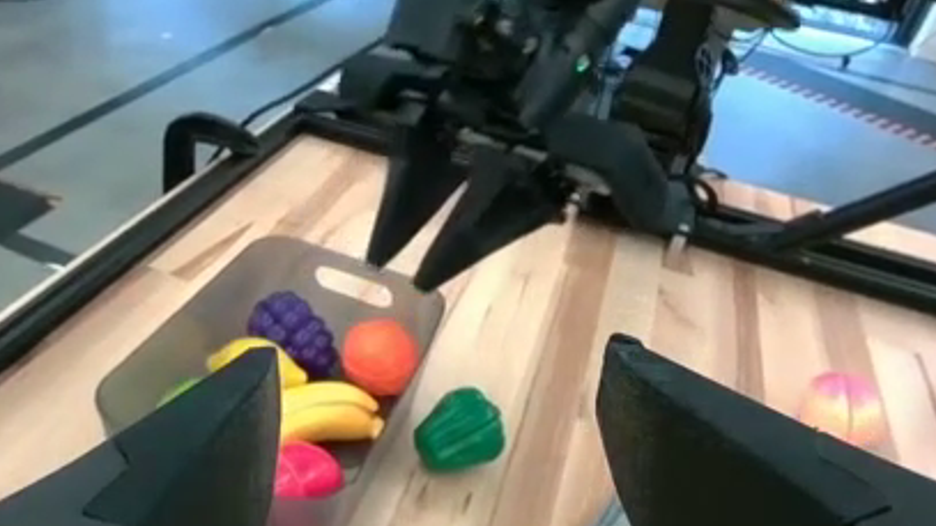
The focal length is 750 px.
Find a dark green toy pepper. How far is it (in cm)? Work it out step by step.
Pixel: (458, 435)
Edge pixels: (415, 440), (500, 419)
Apparent size = √((500 - 415)² + (440 - 419)²) = 88 px
True size ≈ 5.3 cm
Distance = focal length × true size / apparent size = 750 × 5.3 / 88 = 45.2 cm
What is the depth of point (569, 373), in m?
0.559
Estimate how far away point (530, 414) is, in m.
0.517
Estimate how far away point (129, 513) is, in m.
0.060
